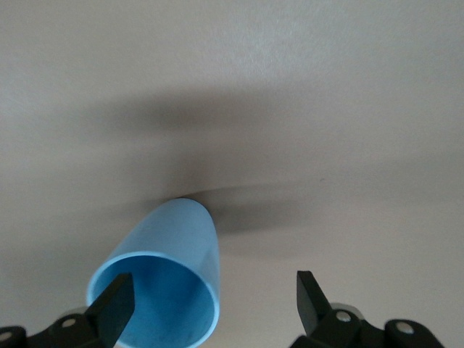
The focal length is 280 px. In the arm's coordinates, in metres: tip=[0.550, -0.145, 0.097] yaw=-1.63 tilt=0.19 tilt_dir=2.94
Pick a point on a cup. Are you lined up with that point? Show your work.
Cup: at (170, 253)
Where the gripper would land: (215, 277)
Gap right in the image: about -0.023 m
Gap up in the image: about 0.021 m
Image right, in the arm's axes = (cos(yaw), sin(yaw)) = (cos(-1.63), sin(-1.63)) = (-0.059, -0.998)
Image up, in the arm's axes = (-sin(yaw), cos(yaw)) = (0.998, -0.059)
Move = gap right * image right + gap up * image up = -0.023 * (-0.059, -0.998) + 0.021 * (0.998, -0.059) = (0.022, 0.022) m
Goal = tip + move = (0.550, -0.145) + (0.022, 0.022) = (0.572, -0.123) m
Distance to move = sqrt(0.022^2 + 0.022^2) = 0.031 m
Lined up (within 0.02 m)? 0.031 >= 0.02, so no
